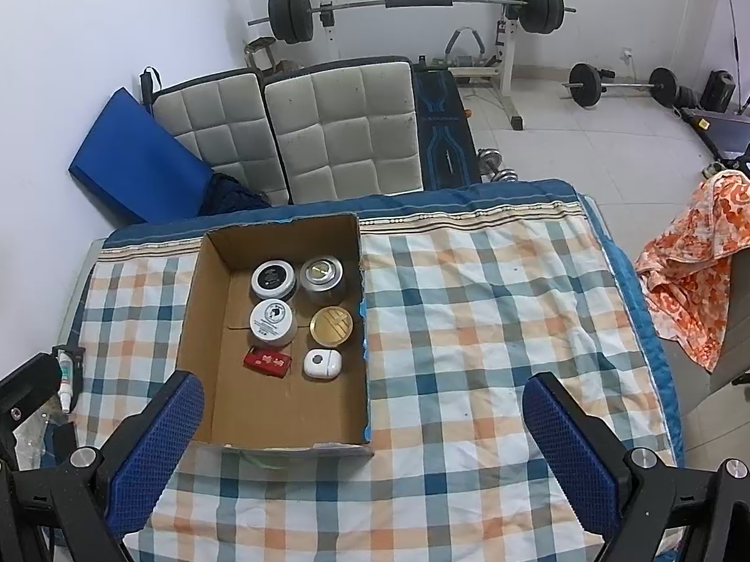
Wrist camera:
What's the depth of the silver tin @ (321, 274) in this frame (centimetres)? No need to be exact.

59

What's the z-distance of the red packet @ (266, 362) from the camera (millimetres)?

565

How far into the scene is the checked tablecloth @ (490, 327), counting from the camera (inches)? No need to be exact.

22

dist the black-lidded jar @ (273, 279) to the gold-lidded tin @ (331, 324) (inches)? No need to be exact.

5

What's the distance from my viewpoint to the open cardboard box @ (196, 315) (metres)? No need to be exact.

0.54

